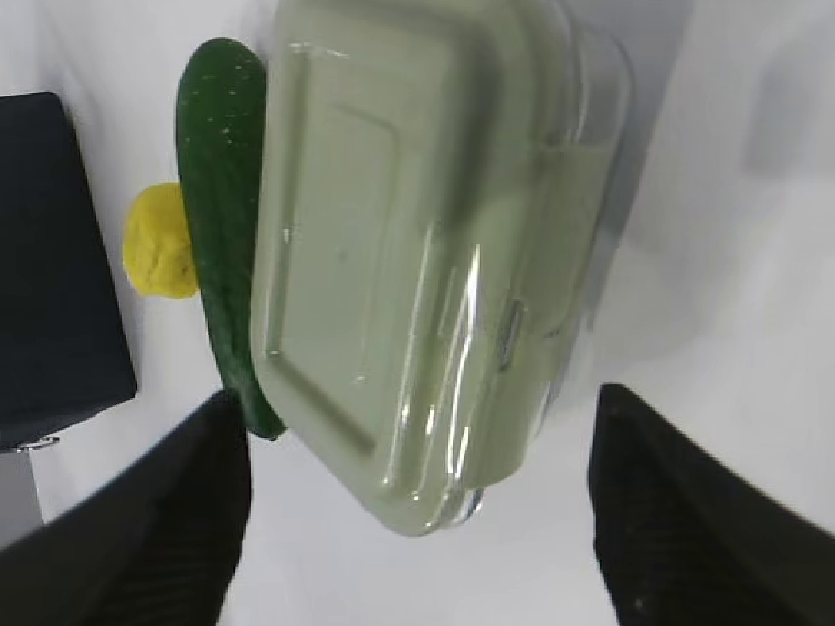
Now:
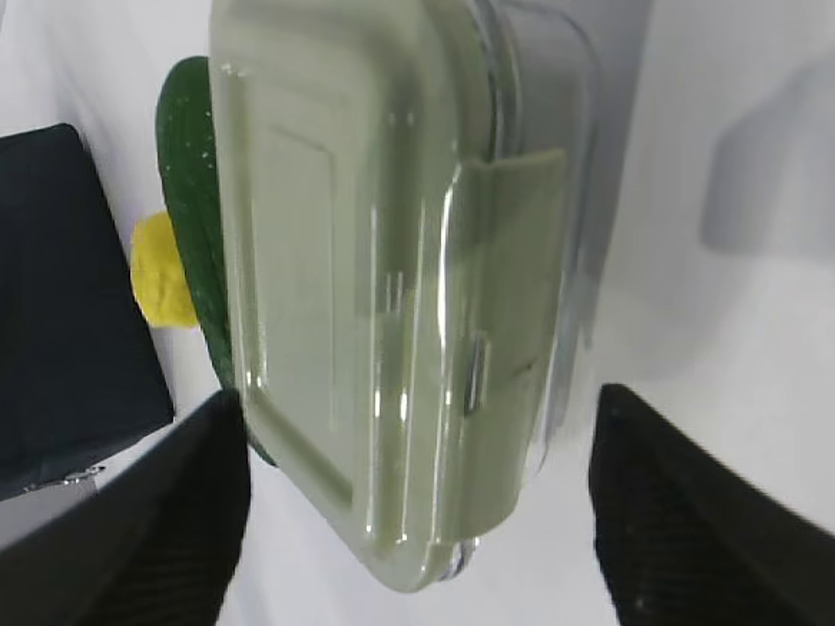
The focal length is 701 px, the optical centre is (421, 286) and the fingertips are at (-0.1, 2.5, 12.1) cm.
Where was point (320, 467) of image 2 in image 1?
[338, 422]
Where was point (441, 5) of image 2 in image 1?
[529, 8]
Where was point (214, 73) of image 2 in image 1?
[277, 51]
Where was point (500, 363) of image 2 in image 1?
[533, 327]
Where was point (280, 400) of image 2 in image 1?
[301, 359]
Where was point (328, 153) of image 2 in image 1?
[394, 132]
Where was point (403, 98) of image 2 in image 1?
[486, 86]
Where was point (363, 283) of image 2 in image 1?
[415, 249]
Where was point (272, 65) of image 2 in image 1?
[346, 47]
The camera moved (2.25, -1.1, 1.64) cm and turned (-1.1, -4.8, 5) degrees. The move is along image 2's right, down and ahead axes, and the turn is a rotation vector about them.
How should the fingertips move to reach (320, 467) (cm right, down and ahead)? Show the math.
In image 1: (338, 422)
Lens distortion: small
Corrected for the turn = (338, 422) rotated by (1.1, 4.8, -5) degrees = (409, 411)
Disparity in x = 409 − 320 = 89 px
Pixels from centre = 409 − 421 = -12 px
Depth = (focal length × move right − pixels from centre × move ahead) / disparity = (701 × 2.25 − (-12) × 1.64) / 89 = (1577.25 − (-19.68)) / 89 = 1596.93 / 89 = 17.9 cm
Right of the camera = (x − centre x) × depth / focal length = (320 − 421) × 17.9 / 701 = -2.6 cm
Down from the camera = (y − centre y) × depth / focal length = (467 − 286) × 17.9 / 701 = 4.6 cm
From the fingertips = (right, down, depth) − fingertips = (-2.6, 4.6, 17.9) − (-0.1, 2.5, 12.1) = (-2.5, 2.1, 5.8) cm
Between the fingers? no
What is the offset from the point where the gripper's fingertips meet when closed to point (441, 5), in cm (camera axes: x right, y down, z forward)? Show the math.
In image 1: (529, 8)
Lens distortion: small
Corrected for the turn = (529, 8) rotated by (1.1, 4.8, -5) degrees = (565, -23)
Disparity in x = 565 − 441 = 124 px
Pixels from centre = 565 − 421 = 144 px
Depth = (focal length × move right − pixels from centre × move ahead) / disparity = (701 × 2.25 − 144 × 1.64) / 124 = (1577.25 − 236.16) / 124 = 1341.09 / 124 = 10.8 cm
Right of the camera = (x − centre x) × depth / focal length = (441 − 421) × 10.8 / 701 = 0.3 cm
Down from the camera = (y − centre y) × depth / focal length = (5 − 286) × 10.8 / 701 = -4.3 cm
From the fingertips = (right, down, depth) − fingertips = (0.3, -4.3, 10.8) − (-0.1, 2.5, 12.1) = (0.4, -6.8, -1.3) cm
Between the fingers? no
